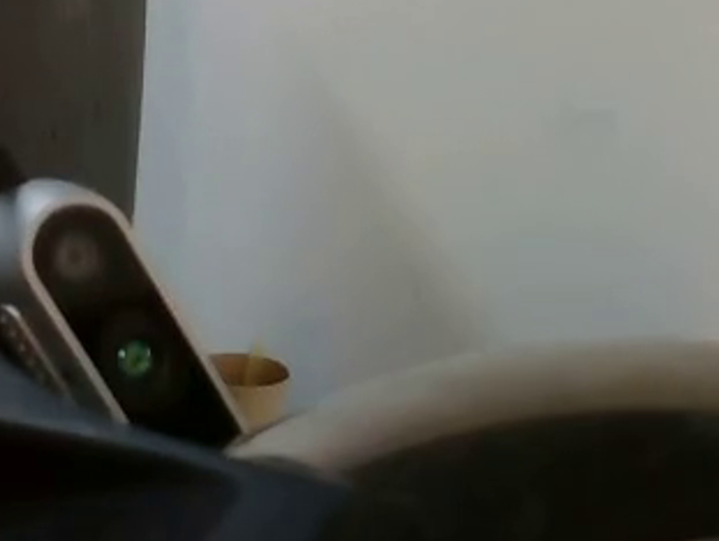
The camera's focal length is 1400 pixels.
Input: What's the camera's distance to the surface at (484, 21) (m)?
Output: 0.776 m
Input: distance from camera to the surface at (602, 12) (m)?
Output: 0.758 m
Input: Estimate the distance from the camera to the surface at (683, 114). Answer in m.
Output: 0.754 m
